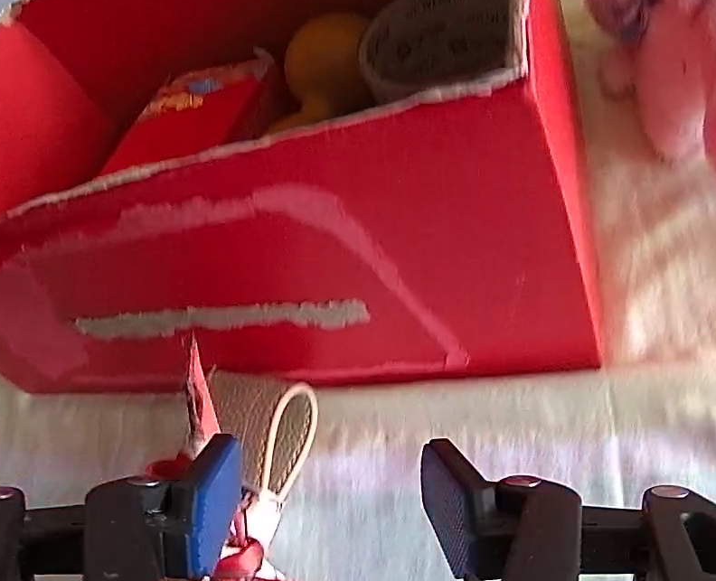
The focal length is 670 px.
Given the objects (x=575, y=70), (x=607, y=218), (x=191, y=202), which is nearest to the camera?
(x=191, y=202)

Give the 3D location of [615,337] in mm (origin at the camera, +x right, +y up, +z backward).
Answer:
(91, -17, -227)

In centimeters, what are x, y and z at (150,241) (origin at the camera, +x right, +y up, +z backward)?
(-6.0, 1.4, -18.9)

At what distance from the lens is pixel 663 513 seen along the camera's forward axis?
0.264ft

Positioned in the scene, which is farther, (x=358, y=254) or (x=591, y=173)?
(x=591, y=173)

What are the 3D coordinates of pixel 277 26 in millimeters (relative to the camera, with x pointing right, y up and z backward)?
(-42, 141, -339)

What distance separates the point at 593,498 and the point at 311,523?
100 millimetres

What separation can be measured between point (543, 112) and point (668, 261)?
0.12m

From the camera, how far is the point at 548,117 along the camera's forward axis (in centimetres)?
14.8

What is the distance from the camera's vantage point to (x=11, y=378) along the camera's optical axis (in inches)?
12.59

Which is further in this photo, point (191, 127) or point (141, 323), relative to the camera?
point (191, 127)

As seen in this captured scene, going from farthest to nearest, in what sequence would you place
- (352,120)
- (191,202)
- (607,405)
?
(607,405) > (191,202) > (352,120)

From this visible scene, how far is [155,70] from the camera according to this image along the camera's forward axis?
0.37 metres

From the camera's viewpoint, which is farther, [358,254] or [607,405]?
[607,405]

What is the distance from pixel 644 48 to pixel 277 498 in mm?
229

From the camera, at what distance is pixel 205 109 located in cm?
32.6

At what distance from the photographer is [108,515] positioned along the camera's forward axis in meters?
0.08

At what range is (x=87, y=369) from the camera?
0.28 meters

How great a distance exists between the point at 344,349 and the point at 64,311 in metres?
0.11

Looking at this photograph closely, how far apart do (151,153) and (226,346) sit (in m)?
0.13

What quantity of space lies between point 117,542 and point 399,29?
0.27 metres

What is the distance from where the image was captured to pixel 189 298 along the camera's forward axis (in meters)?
0.21

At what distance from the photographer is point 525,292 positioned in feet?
0.62
